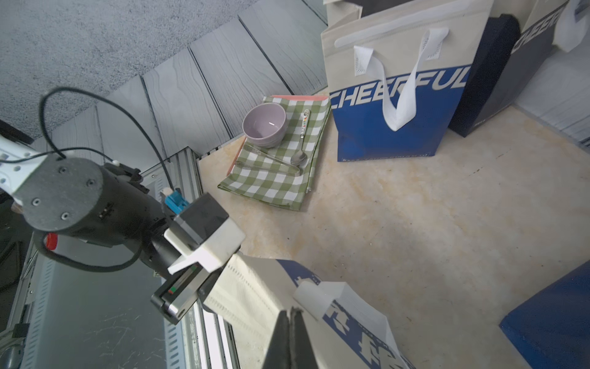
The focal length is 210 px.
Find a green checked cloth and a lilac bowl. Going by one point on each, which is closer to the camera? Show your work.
Green checked cloth: at (281, 190), depth ≈ 46.6 cm
Lilac bowl: at (265, 119), depth ≈ 54.6 cm
Depths: 46.6 < 54.6
Closer: green checked cloth
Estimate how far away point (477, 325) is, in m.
0.294
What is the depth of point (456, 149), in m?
0.406
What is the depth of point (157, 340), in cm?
41.4
